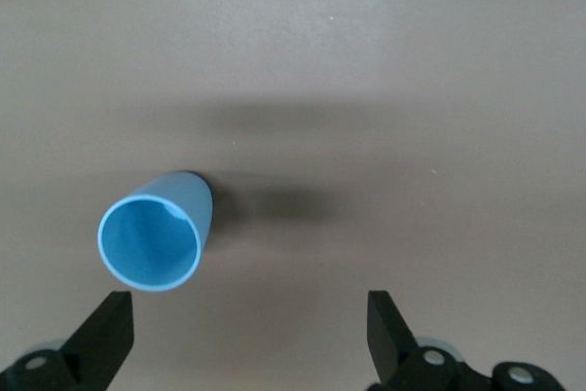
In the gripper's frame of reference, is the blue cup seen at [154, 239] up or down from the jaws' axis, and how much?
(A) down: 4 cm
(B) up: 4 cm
(A)
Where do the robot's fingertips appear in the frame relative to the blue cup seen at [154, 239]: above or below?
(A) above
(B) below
(B)
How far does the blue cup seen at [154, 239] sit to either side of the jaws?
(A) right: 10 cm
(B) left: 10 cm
(B)
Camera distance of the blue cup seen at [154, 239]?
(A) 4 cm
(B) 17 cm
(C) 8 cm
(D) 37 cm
(D)
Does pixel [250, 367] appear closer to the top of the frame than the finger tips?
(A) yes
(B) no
(B)
